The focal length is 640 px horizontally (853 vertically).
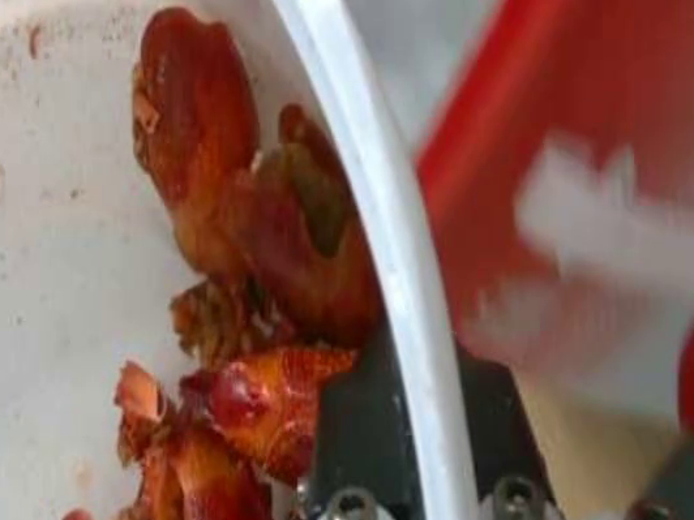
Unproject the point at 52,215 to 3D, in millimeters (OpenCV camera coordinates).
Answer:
(-88, -10, 190)

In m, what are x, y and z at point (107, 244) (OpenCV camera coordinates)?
(-0.072, -0.003, 0.190)

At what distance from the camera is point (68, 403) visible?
191 mm

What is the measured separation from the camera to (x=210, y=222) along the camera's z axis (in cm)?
16.6

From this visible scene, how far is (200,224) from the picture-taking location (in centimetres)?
16.7

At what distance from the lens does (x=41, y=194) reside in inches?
7.46

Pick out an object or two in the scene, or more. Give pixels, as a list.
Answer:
- shrimp (249, 351)

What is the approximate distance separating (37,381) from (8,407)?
0.44 inches

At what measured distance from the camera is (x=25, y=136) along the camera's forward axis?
186 millimetres

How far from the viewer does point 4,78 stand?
7.17 inches

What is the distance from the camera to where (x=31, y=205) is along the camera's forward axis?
0.623 ft

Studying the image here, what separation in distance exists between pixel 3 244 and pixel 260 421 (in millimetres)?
98

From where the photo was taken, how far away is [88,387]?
0.191m
